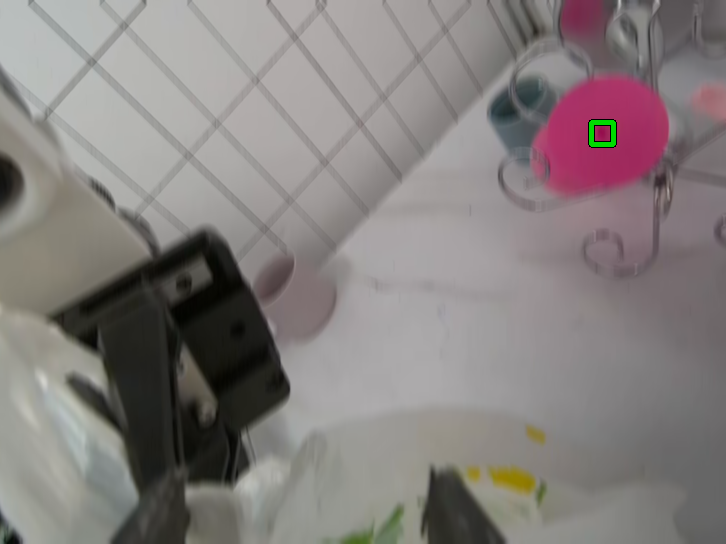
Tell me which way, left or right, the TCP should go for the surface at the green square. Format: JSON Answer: {"estimate": "right"}
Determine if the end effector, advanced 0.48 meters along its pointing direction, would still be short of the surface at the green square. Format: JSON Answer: {"estimate": false}
